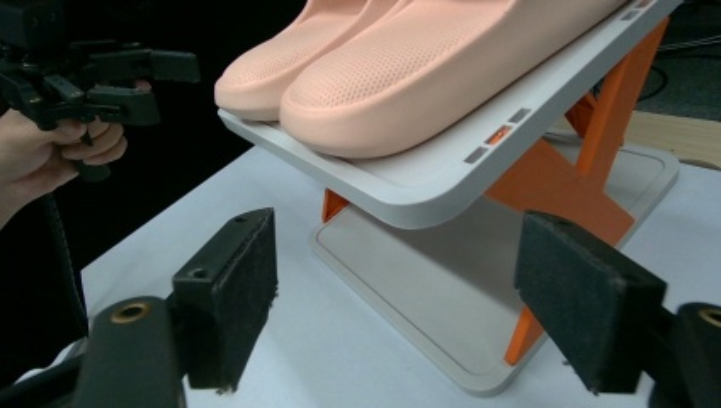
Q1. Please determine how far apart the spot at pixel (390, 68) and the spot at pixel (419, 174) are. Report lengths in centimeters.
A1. 4.5 cm

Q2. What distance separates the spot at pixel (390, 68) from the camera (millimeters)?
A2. The spot at pixel (390, 68) sits about 149 mm away.

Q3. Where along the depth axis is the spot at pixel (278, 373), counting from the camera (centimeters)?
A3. The camera is 30.5 cm from the spot at pixel (278, 373).

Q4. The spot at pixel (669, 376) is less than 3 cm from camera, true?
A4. no

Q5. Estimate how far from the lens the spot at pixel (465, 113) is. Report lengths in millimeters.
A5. Roughly 155 mm from the viewpoint.

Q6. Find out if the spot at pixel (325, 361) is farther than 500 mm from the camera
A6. no

